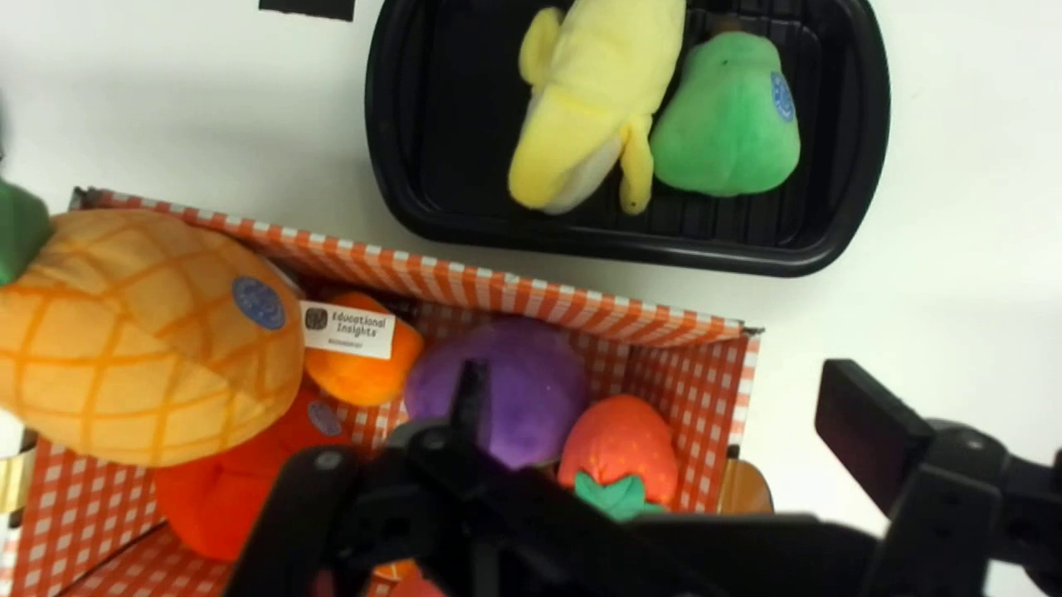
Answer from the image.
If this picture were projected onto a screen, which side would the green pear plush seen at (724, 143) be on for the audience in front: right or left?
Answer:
right
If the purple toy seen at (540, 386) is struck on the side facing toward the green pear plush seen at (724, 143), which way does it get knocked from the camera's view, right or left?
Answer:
left
